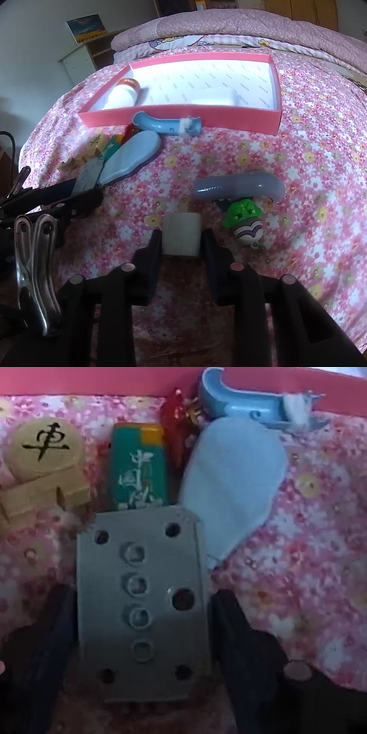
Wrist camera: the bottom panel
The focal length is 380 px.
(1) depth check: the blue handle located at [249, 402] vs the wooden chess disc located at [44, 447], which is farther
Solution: the blue handle
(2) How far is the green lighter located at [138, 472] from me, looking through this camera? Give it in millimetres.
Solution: approx. 146 mm
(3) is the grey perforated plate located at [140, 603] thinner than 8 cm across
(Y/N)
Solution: Y
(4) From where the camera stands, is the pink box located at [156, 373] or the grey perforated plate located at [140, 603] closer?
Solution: the grey perforated plate
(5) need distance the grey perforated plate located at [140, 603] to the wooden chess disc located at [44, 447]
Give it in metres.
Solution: approx. 0.073 m
